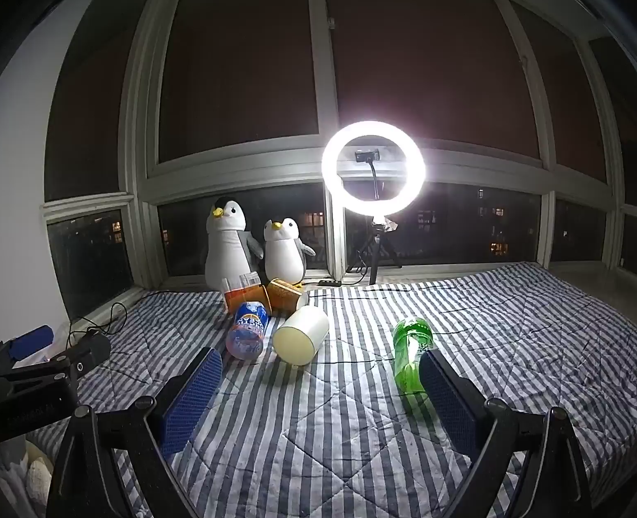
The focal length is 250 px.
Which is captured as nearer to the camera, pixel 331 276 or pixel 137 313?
pixel 137 313

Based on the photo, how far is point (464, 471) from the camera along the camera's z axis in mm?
158

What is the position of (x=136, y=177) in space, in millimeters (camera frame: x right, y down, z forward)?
(-658, -309, 716)

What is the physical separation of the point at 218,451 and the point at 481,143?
1.026 m

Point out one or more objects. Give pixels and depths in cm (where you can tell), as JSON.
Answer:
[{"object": "orange label", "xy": [240, 291], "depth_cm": 55.2}, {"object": "striped quilt", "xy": [318, 437], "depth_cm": 23.6}, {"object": "green bottle", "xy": [411, 355], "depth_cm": 29.9}, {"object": "lit ring light", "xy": [374, 168]}, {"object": "cream-white cup", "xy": [302, 337], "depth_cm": 36.4}]

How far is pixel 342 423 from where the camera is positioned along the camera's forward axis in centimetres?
25.7

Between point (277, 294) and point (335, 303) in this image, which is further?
point (335, 303)

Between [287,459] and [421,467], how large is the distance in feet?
0.468

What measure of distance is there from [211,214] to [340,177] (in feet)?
1.276

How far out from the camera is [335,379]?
0.339 metres

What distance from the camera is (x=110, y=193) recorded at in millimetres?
612

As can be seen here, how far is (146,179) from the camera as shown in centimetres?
72.0

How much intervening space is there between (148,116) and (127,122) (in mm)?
89

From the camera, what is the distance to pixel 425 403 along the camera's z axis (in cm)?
27.2

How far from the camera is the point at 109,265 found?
0.656 meters

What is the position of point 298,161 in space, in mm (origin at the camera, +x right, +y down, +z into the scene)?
(-58, -284, 696)

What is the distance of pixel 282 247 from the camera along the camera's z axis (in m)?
0.707

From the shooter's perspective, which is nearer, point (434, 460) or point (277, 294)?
point (434, 460)
